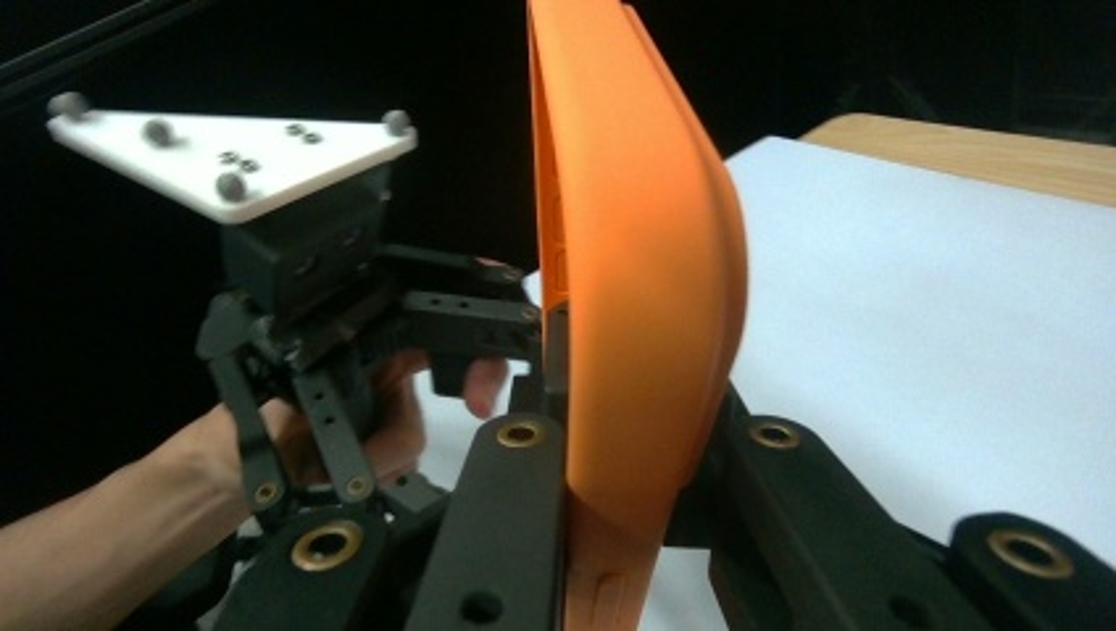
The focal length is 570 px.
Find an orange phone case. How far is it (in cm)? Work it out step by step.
Pixel: (640, 227)
Endpoints: (572, 314), (743, 305)
Size in the image = √((743 - 572)² + (314 - 305)²) = 171 px
Real size ≈ 1.7 cm
Depth = focal length · real size / size in the image = 570 · 1.7 / 171 = 5.7 cm
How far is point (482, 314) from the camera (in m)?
0.199
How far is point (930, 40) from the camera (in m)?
1.240
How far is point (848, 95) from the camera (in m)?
1.379
